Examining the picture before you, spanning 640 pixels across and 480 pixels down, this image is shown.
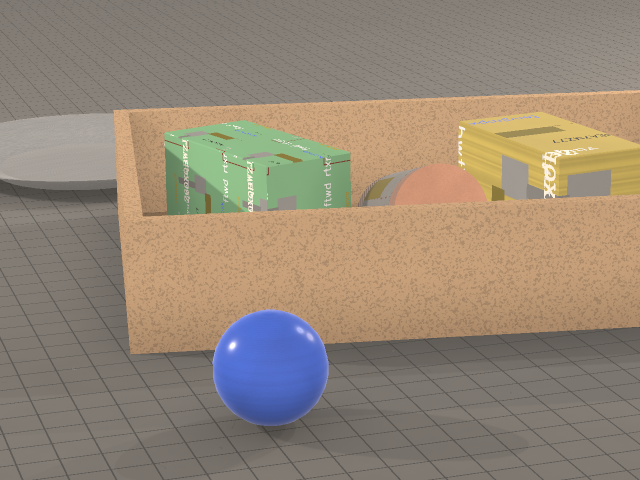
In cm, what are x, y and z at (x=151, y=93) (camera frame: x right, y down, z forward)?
(-15.8, -13.7, 170.3)

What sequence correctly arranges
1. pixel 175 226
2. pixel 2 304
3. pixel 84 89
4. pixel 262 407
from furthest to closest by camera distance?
1. pixel 84 89
2. pixel 2 304
3. pixel 175 226
4. pixel 262 407

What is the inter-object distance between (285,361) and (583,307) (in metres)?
0.23

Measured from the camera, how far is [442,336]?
1.02 m

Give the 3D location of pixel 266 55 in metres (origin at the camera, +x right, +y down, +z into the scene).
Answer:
(-0.056, -0.192, 1.891)

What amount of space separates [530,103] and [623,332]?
0.31m

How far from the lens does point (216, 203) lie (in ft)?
3.80

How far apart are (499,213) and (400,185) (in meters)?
0.07

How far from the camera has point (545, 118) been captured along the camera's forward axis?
1209 mm

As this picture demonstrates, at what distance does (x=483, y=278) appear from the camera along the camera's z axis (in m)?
1.01

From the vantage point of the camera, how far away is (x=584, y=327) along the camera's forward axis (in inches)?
40.36

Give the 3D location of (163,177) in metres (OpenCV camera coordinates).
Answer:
(-0.109, -0.044, 1.268)

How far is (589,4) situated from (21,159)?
3.225 ft

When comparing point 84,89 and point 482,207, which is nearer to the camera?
point 482,207

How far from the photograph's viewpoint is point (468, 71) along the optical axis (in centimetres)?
179.1

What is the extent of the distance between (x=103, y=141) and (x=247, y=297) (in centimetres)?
52.1

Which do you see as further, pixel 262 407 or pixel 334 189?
pixel 334 189

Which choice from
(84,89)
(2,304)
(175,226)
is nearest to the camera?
(175,226)

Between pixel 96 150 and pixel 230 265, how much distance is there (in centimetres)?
49.4

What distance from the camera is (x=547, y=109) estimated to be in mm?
1291

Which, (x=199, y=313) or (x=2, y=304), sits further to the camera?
(x=2, y=304)

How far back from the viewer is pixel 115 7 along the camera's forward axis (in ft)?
7.31

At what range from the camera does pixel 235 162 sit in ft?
3.71
